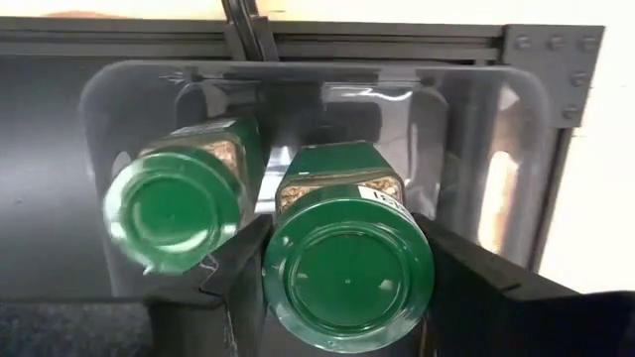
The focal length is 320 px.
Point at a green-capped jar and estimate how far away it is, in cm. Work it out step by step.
Location: (349, 267)
Edge pixels: (267, 247), (429, 247)
Apparent span = 429 - 267 = 162 px
Physical span ≈ 4.3 cm
Depth = focal length * physical span / apparent span = 320 * 4.3 / 162 = 8.5 cm
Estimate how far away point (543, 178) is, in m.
0.219
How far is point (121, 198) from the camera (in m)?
0.107
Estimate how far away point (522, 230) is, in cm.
23.4
